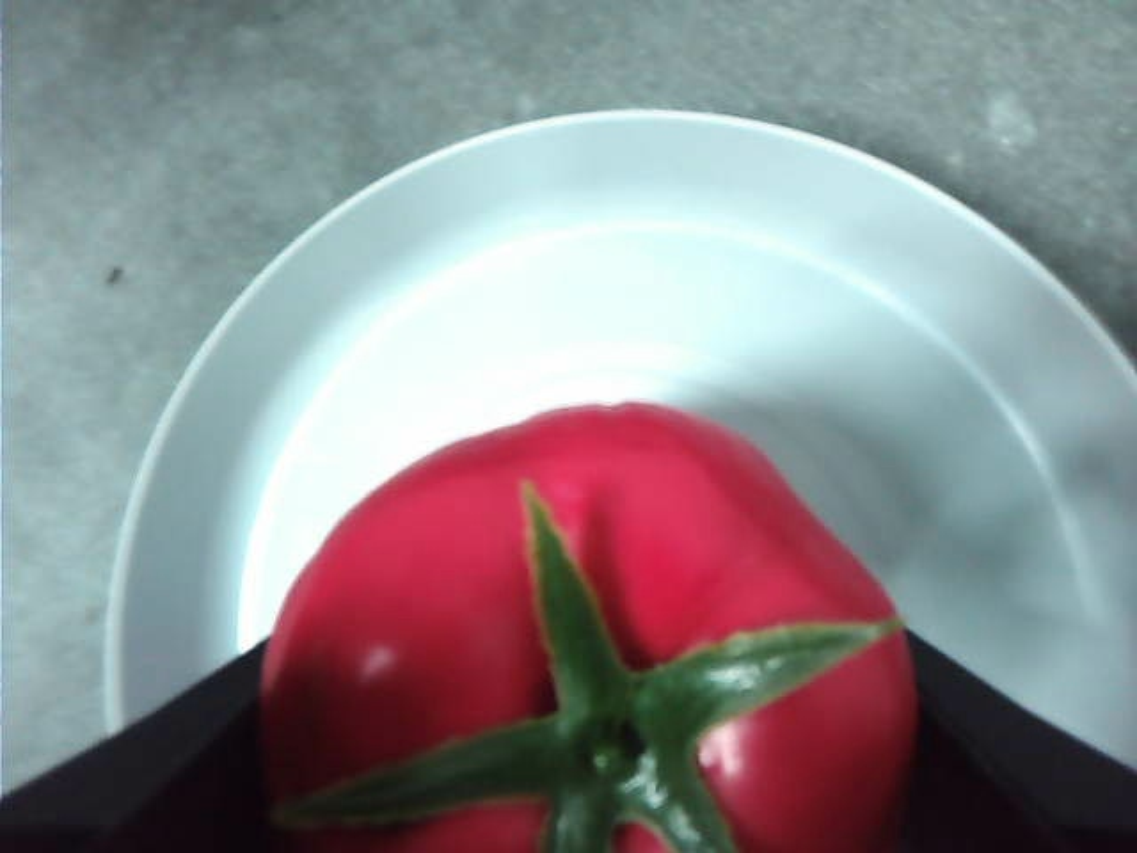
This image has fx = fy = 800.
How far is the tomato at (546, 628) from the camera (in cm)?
7.8
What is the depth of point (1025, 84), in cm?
13.6
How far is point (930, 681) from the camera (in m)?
0.09
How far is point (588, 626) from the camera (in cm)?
7.0
